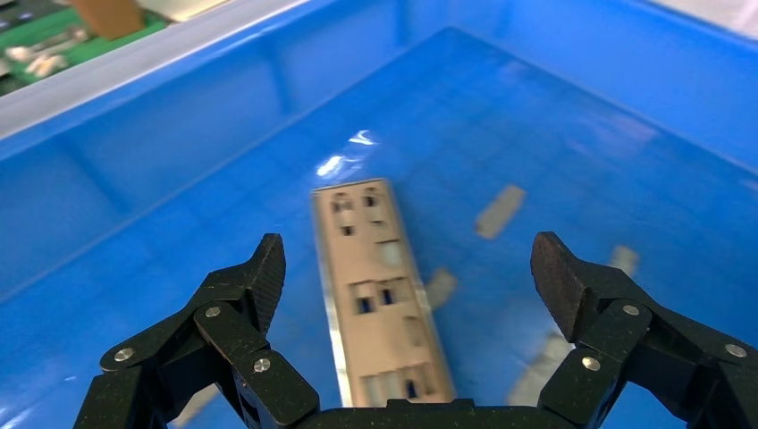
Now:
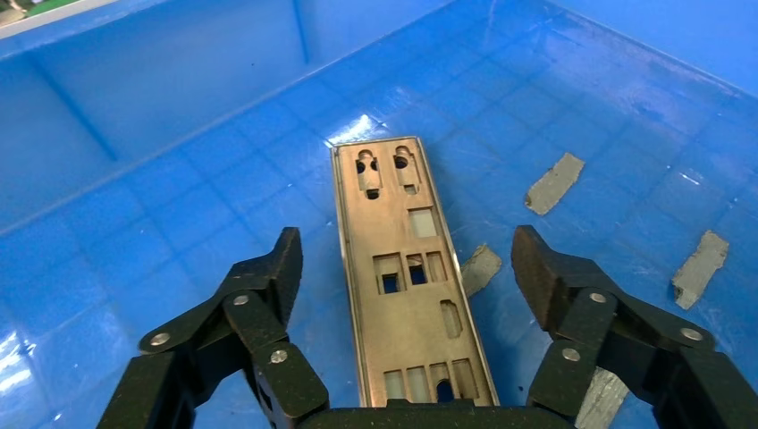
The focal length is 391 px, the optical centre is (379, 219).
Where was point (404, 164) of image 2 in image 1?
[373, 202]
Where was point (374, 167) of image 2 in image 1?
[347, 207]
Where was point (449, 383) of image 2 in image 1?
[413, 383]
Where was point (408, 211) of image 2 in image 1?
[379, 243]
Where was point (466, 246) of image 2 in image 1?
[427, 269]
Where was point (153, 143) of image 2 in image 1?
[154, 195]
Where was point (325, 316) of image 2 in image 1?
[313, 337]
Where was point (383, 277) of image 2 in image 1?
[357, 301]
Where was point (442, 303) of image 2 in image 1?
[406, 319]
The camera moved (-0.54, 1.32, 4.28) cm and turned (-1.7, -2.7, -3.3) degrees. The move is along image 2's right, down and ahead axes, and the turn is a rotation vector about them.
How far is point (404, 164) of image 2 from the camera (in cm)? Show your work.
Same point in image 1: (373, 202)
Lens distortion: small
Corrected for the turn = (373, 202) rotated by (1.7, 2.7, 3.3) degrees = (393, 191)
Disparity in y = 191 - 164 = 27 px
Pixels from centre = 191 - 219 = -28 px
Depth = (focal length * move down - pixels from centre * move ahead) / disparity = (391 * 1.32 - (-28) * 4.28) / 27 = (516.12 - (-119.84)) / 27 = 635.96 / 27 = 23.6 cm
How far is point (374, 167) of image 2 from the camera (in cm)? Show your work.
Same point in image 1: (347, 207)
Lens distortion: small
Corrected for the turn = (347, 207) rotated by (1.7, 2.7, 3.3) degrees = (367, 194)
Disparity in y = 194 - 167 = 27 px
Pixels from centre = 194 - 219 = -25 px
Depth = (focal length * move down - pixels from centre * move ahead) / disparity = (391 * 1.32 - (-25) * 4.28) / 27 = (516.12 - (-107)) / 27 = 623.12 / 27 = 23.1 cm
